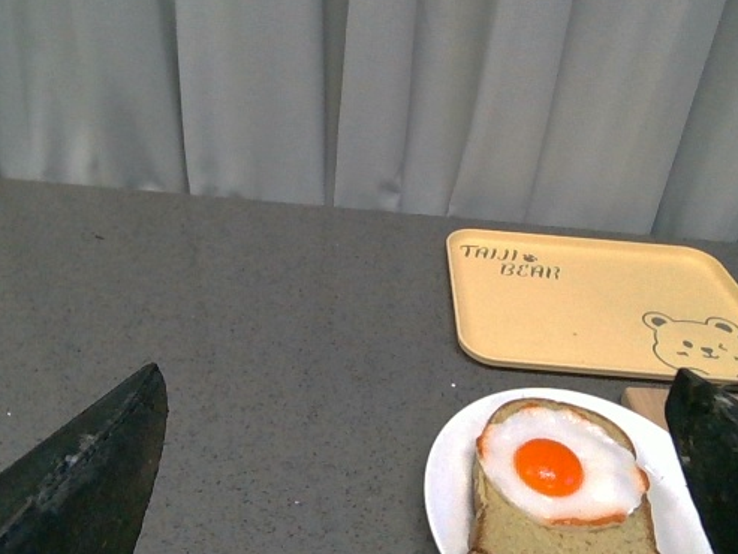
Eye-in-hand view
1. Which is the more faraway one, the surface at (345,431) or the surface at (620,325)?
The surface at (620,325).
2. camera to the surface at (521,135) distance pls
Measure in centimeters.
67.9 centimeters.
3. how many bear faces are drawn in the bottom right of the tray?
There is one bear face.
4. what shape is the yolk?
round, slightly domed
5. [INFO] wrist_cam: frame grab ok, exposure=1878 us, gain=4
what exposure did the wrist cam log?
The logged exposure was 1878 us.
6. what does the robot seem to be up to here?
handling or plating toy breakfast food
7. Say how far the surface at (48,18) is from the plate at (448,509). Measure in centimeters.
66.4 centimeters.
8. Is it the case that the plate at (448,509) lies farther from the camera than the surface at (533,196)?
No.
